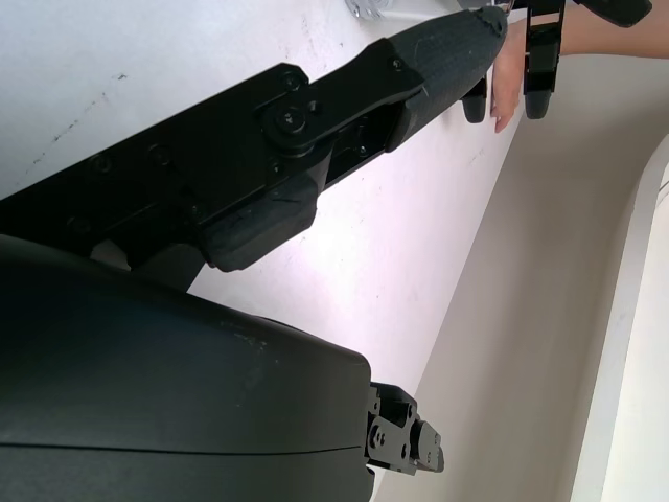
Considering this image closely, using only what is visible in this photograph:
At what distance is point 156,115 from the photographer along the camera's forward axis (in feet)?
0.500

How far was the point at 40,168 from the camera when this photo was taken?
0.125 metres

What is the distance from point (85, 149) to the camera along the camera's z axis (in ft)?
0.443

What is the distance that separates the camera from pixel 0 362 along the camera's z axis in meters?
0.044
